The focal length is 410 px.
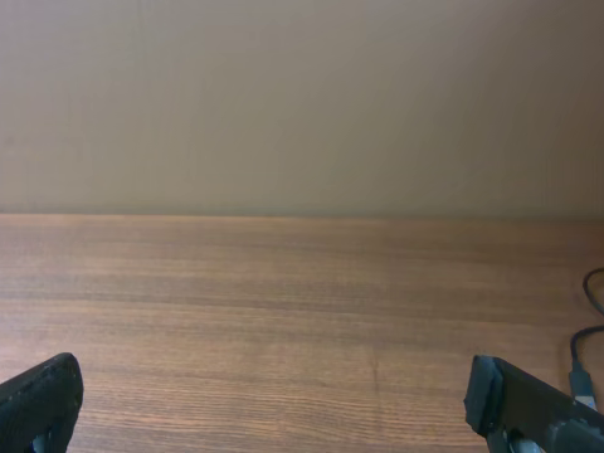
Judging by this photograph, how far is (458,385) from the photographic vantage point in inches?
13.32

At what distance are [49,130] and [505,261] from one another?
671 mm

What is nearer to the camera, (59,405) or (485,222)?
(59,405)

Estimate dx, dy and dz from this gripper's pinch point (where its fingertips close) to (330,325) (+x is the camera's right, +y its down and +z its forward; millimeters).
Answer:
(32, 63, 310)

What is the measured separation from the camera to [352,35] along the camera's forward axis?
1.777 ft

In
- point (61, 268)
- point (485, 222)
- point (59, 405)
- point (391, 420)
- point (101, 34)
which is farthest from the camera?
point (485, 222)

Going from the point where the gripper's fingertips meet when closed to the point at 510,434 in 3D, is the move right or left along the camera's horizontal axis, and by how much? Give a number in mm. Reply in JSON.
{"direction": "right", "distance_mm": 47}

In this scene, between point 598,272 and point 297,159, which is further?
point 297,159

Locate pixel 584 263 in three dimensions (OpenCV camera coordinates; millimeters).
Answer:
(347, 46, 517)

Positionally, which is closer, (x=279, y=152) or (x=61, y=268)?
(x=61, y=268)

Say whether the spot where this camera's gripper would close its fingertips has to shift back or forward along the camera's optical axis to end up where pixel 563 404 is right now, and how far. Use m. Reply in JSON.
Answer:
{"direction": "back", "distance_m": 0.023}

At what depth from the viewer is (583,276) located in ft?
1.617

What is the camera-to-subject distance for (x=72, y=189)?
2.102 ft

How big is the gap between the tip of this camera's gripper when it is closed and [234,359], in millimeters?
284

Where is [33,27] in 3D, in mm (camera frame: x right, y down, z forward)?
(-370, -275, 538)

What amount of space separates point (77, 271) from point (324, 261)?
0.305 m

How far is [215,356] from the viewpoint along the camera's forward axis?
36.3cm

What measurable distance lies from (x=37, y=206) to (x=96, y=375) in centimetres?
44.3

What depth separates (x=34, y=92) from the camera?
57.6cm

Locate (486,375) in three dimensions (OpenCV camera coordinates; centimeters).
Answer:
(4.1, 3.3, 9.3)

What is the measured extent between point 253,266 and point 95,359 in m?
0.207

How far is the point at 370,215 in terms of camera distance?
64.8 centimetres

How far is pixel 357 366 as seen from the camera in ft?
1.168

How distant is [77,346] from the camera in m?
0.369

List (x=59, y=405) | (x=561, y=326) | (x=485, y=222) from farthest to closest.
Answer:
(x=485, y=222) > (x=561, y=326) > (x=59, y=405)

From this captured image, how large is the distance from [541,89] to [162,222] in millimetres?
572

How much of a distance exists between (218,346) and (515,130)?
0.505 metres
